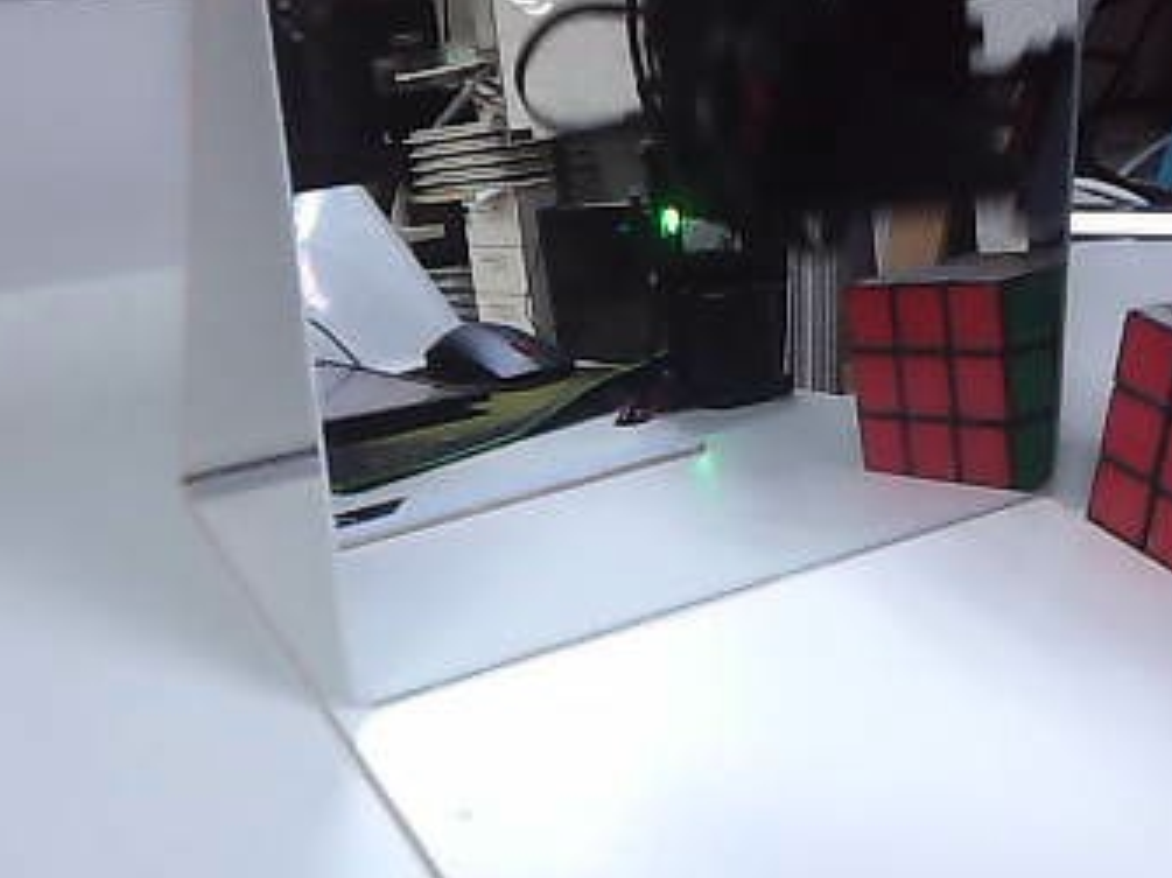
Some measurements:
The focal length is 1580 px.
(1) What's the grasp width for the cube near (956, 341) in cm? Round it. Format: JSON
Solution: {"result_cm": 5}
(2) what depth is the cube near (956, 341) at
(in cm) Round it. Format: JSON
Solution: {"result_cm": 39}
